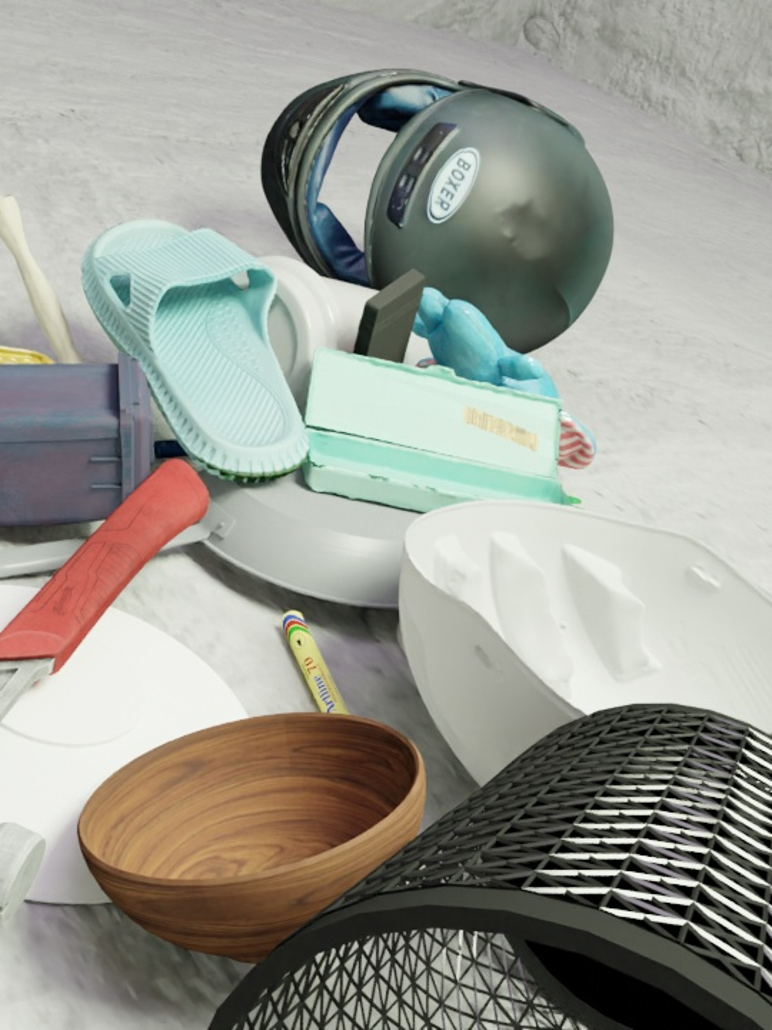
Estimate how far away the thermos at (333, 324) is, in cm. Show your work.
Opposite edges: (259, 258), (428, 354)
Physical span parallel to the image plane ≈ 15.6 cm
Span in pixels = √((428 − 259)² + (354 − 258)²) = 194 px
Focal length ≈ 1310 px
Depth = focal length × physical span ÷ span in pixels = 1310 × 15.6 ÷ 194 = 105.3 cm
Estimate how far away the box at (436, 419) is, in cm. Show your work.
Opposite edges: (304, 419), (557, 460)
Physical span parallel to the image plane ≈ 17.6 cm
Span in pixels = √((557 − 304)² + (460 − 419)²) = 256 px
Depth = focal length × physical span ÷ span in pixels = 1310 × 17.6 ÷ 256 = 90.1 cm
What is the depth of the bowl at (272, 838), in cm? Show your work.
Opposite edges: (77, 829), (419, 829)
Physical span parallel to the image plane ≈ 14.6 cm
Span in pixels = 419 − 77 = 342 px
Depth = focal length × physical span ÷ span in pixels = 1310 × 14.6 ÷ 342 = 55.9 cm
